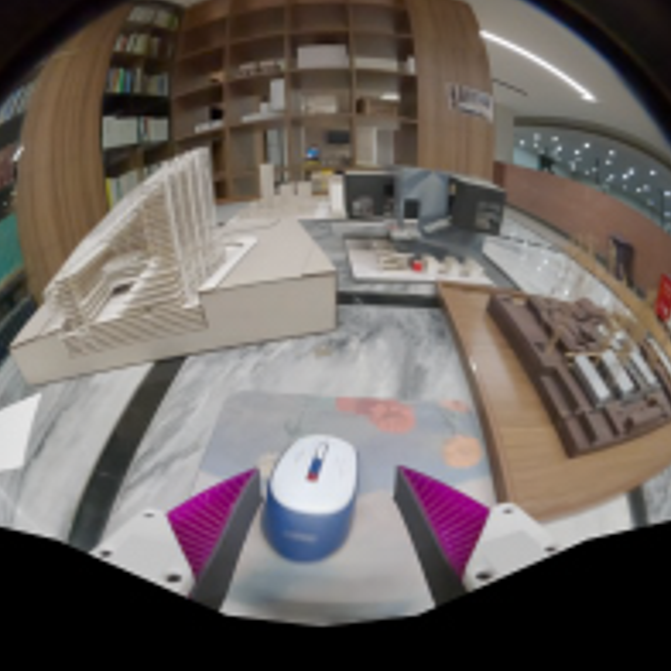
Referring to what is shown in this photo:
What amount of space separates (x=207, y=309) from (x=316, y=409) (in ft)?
0.584

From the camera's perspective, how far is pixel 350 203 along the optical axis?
0.580 meters

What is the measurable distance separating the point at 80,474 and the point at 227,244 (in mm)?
417

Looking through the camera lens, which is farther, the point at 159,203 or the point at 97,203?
the point at 97,203

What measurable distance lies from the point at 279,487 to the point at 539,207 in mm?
6241

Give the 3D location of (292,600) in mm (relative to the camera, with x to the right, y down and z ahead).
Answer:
(-26, 175, 137)

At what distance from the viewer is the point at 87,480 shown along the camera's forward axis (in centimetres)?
19.2

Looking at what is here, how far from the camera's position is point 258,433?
0.264 m

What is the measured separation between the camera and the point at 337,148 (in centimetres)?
584.6

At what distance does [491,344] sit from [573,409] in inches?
6.18

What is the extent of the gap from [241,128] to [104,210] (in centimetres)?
151.3

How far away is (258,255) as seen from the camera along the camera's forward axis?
1.383 feet

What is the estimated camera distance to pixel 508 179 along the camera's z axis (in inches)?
186.43

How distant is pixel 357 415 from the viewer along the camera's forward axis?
11.15 inches

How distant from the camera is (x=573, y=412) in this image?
238mm

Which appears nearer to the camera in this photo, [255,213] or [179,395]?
[179,395]

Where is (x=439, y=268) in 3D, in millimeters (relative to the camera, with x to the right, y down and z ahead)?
(204, -132, 553)

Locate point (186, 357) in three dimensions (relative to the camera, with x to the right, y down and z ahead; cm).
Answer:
(-19.7, 2.7, 36.2)

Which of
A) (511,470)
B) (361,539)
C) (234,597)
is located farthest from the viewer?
(511,470)

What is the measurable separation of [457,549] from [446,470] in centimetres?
17.1

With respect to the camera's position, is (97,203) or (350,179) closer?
(350,179)

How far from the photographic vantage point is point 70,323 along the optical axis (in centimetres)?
28.5

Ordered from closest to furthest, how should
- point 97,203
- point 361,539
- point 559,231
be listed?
point 361,539
point 97,203
point 559,231
